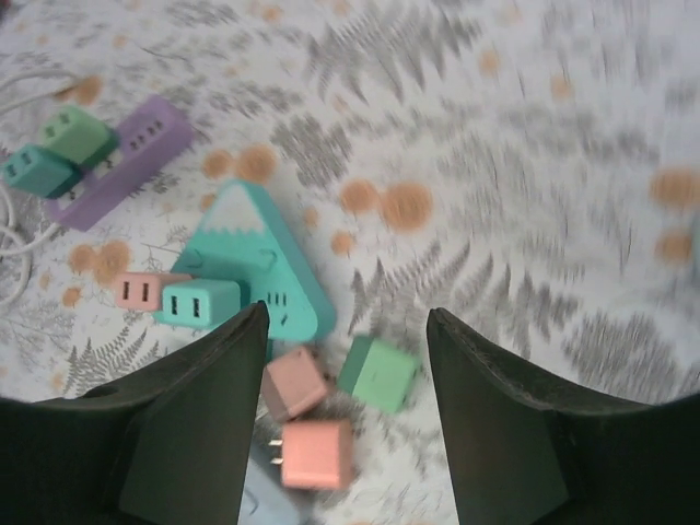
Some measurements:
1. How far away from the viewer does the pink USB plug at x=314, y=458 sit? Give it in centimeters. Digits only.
28.1
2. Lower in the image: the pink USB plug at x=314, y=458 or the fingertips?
the pink USB plug at x=314, y=458
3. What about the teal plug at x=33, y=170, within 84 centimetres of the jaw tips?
yes
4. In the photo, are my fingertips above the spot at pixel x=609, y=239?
no
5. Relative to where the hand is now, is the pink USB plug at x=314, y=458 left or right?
left
